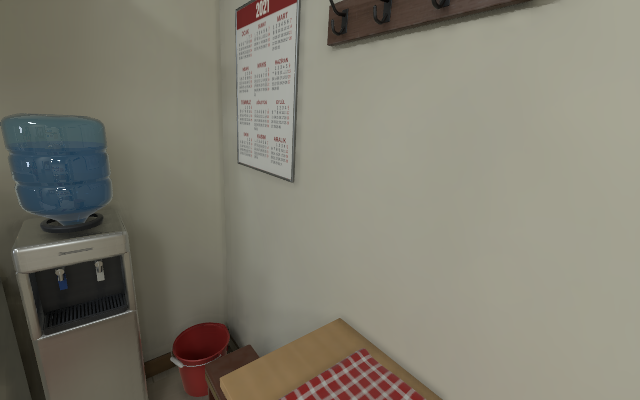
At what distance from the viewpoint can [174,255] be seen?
1.54 m

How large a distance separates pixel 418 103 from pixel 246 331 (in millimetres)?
1500

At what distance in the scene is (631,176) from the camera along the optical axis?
0.41 m

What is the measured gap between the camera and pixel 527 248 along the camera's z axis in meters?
0.52

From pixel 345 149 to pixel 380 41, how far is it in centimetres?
28.4

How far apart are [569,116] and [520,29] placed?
0.17 meters

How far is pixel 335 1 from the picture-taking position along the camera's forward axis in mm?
804

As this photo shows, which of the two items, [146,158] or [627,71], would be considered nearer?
[627,71]

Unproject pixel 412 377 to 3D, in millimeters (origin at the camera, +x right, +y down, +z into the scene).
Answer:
(235, 451, 741)

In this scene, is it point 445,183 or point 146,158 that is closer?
point 445,183

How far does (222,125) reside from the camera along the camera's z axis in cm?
153.6

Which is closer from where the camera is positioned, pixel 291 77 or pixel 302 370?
pixel 302 370

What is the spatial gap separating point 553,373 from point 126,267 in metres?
1.30

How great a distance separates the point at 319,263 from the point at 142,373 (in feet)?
3.13

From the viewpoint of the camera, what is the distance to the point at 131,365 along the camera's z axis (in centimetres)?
121.1

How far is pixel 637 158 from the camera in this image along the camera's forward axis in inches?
15.80

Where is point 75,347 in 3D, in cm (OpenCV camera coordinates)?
(-89.5, 54.0, 106.9)

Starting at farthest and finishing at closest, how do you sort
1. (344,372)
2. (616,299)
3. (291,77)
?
1. (291,77)
2. (344,372)
3. (616,299)

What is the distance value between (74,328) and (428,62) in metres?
1.42

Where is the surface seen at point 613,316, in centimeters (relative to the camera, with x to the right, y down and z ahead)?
(44.2, 17.6, 44.0)

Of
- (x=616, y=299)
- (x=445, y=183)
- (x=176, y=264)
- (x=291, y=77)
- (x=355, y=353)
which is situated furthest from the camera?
(x=176, y=264)

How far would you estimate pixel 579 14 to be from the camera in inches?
16.89

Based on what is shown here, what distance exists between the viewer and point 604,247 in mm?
438
